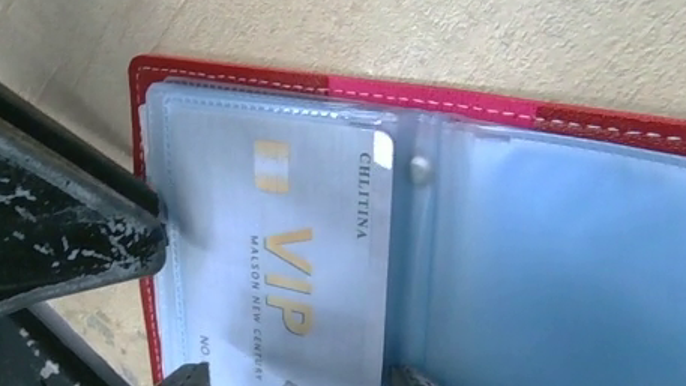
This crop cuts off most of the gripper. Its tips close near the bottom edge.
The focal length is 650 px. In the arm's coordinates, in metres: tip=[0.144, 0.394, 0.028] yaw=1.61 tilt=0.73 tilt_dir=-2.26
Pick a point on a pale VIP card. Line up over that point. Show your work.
Pale VIP card: at (269, 165)
Going straight down, the gripper lands at: (315, 371)
Gap right in the picture ≈ -0.011 m
Gap up in the picture ≈ 0.047 m
Picture right, in the arm's axes = (cos(yaw), sin(yaw)) = (cos(1.61), sin(1.61)) = (-0.039, 0.999)
Picture up, in the arm's axes = (-sin(yaw), cos(yaw)) = (-0.999, -0.039)
Move = gap right × picture right + gap up × picture up = -0.011 × (-0.039, 0.999) + 0.047 × (-0.999, -0.039) = (-0.047, -0.013) m
Target = tip + move = (0.144, 0.394) + (-0.047, -0.013) = (0.097, 0.381) m
Length of the move = √((-0.047)² + (-0.013)²) = 0.049 m
Already lined up (within 0.02 m)? 0.049 ≥ 0.02, so no
